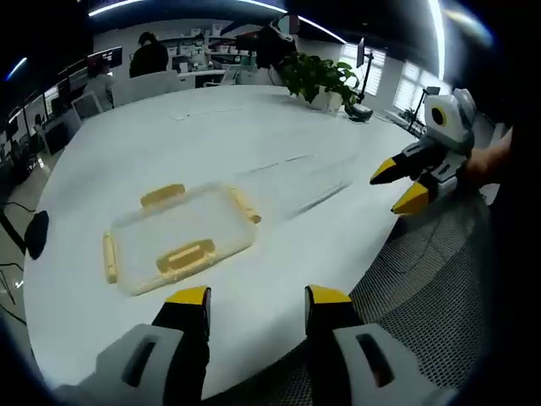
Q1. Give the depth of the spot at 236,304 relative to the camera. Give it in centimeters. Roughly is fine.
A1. about 15 cm

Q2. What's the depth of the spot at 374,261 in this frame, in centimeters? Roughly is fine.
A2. about 20 cm

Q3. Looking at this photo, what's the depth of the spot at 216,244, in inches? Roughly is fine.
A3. about 7 in

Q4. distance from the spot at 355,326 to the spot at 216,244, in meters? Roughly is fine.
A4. about 0.16 m

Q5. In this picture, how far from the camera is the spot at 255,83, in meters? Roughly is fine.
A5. about 1.38 m

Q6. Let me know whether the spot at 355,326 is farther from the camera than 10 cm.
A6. nope

